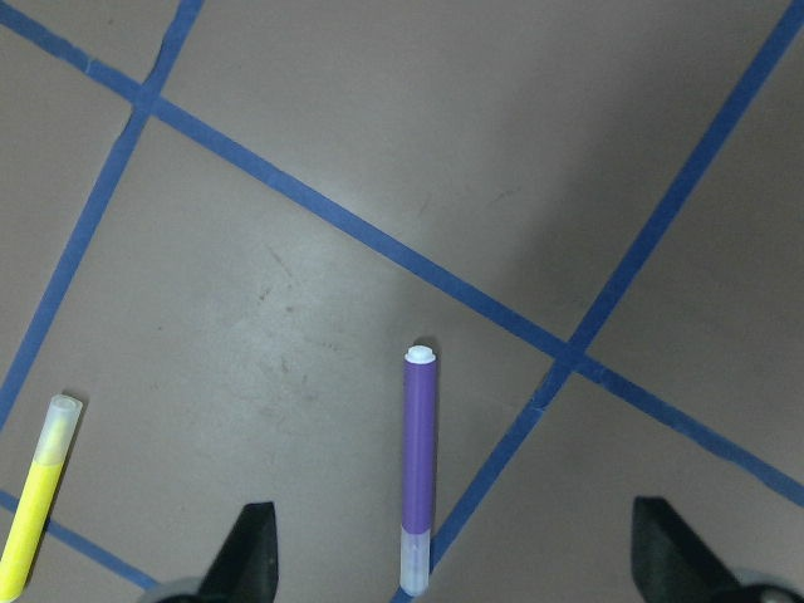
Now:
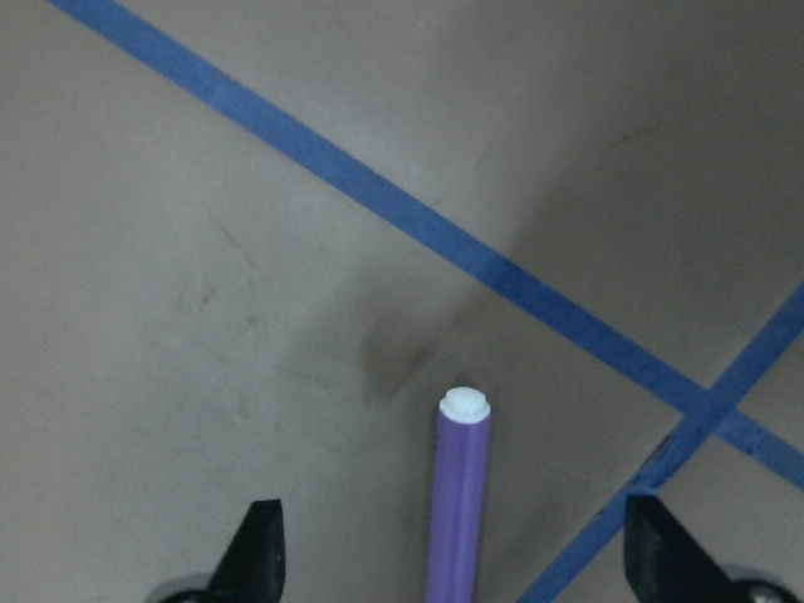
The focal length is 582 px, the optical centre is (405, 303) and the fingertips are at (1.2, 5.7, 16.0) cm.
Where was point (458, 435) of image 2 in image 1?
[415, 372]
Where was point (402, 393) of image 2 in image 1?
[383, 352]
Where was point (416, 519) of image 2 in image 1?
[394, 436]
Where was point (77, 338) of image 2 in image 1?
[180, 324]
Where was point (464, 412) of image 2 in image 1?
[417, 358]
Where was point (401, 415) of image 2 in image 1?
[382, 365]
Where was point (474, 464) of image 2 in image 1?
[426, 391]
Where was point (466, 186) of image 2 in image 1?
[414, 225]
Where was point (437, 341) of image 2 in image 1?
[402, 317]
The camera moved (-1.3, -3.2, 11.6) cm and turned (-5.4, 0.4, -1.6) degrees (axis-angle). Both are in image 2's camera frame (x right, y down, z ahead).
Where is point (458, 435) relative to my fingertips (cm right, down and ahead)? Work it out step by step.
Match in image 1: (415, 372)
Lens distortion: small
Corrected for the turn = (415, 372) rotated by (5.4, -0.4, 1.6) degrees = (410, 317)
Disparity in y = 317 - 435 = -118 px
Pixels from centre = 317 - 303 = 14 px
Depth = (focal length * move down - pixels from centre * move ahead) / disparity = (582 * (-3.2) - 14 * 11.6) / (-118) = (-1862.4 - 162.4) / (-118) = -2024.8 / (-118) = 17.2 cm
Right of the camera = (x - centre x) * depth / focal length = (458 - 405) * 17.2 / 582 = 1.6 cm
Down from the camera = (y - centre y) * depth / focal length = (435 - 303) * 17.2 / 582 = 3.9 cm
Offset = (right, down, depth) - fingertips = (1.6, 3.9, 17.2) - (1.2, 5.7, 16.0) = (0.4, -1.8, 1.2) cm
Between the fingers? maybe
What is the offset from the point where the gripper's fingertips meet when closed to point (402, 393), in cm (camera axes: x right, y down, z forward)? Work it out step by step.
Match in image 1: (383, 352)
Lens distortion: small
Corrected for the turn = (383, 352) rotated by (5.4, -0.4, 1.6) degrees = (378, 296)
Disparity in y = 296 - 393 = -97 px
Pixels from centre = 296 - 303 = -7 px
Depth = (focal length * move down - pixels from centre * move ahead) / disparity = (582 * (-3.2) - (-7) * 11.6) / (-97) = (-1862.4 - (-81.2)) / (-97) = -1781.2 / (-97) = 18.4 cm
Right of the camera = (x - centre x) * depth / focal length = (402 - 405) * 18.4 / 582 = -0.1 cm
Down from the camera = (y - centre y) * depth / focal length = (393 - 303) * 18.4 / 582 = 2.8 cm
Offset = (right, down, depth) - fingertips = (-0.1, 2.8, 18.4) - (1.2, 5.7, 16.0) = (-1.3, -2.9, 2.4) cm
Between the fingers? no
